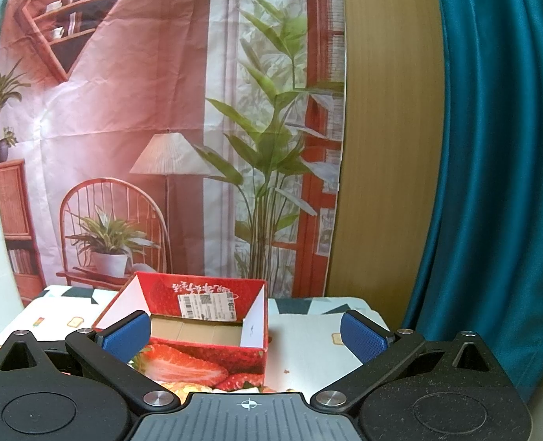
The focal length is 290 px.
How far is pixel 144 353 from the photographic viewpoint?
16.93 inches

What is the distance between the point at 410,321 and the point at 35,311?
109.0 centimetres

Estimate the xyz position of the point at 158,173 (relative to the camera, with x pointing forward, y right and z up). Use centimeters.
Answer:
(82.3, -33.2, 14.5)

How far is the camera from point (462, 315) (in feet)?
1.950

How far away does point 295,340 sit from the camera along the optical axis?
64.5cm

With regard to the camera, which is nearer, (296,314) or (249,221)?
(296,314)

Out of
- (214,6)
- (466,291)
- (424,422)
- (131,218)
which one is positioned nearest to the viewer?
(424,422)

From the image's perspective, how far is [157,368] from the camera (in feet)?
1.446

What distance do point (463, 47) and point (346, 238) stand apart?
0.650 metres

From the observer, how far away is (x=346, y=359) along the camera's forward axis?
0.581 m

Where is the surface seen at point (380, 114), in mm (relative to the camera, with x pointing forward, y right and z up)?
(768, 316, 309)

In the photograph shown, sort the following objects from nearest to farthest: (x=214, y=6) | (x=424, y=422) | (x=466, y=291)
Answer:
1. (x=424, y=422)
2. (x=466, y=291)
3. (x=214, y=6)

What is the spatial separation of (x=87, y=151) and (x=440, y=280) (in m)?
1.074

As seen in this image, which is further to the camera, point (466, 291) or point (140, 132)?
point (140, 132)

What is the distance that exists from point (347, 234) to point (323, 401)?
847 mm

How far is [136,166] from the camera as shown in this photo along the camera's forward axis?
0.811 m

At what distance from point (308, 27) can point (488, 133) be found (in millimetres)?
562

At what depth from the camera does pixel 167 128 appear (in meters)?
0.786

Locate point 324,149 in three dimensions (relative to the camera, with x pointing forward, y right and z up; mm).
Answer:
(832, 155, 209)

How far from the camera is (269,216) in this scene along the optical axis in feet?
2.896

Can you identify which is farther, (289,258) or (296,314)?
(289,258)

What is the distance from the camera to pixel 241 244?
90.3 cm

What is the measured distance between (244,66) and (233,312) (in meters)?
0.659
